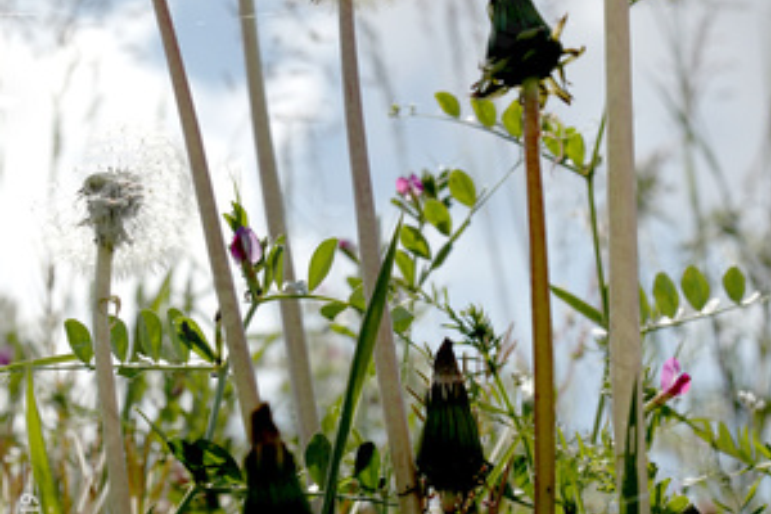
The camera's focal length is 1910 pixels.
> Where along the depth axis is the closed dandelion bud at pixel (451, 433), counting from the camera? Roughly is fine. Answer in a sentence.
In camera coordinates, the closed dandelion bud at pixel (451, 433) has a depth of 384 mm.
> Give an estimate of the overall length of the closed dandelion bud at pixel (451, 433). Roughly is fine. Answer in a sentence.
The object referred to as the closed dandelion bud at pixel (451, 433) is roughly 31 mm long.
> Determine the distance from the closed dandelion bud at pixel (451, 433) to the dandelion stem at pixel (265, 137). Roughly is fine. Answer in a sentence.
A string stretched from the closed dandelion bud at pixel (451, 433) to the dandelion stem at pixel (265, 137) would measure 144 mm.
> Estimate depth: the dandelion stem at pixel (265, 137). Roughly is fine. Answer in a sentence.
The camera is separated from the dandelion stem at pixel (265, 137) by 507 mm.
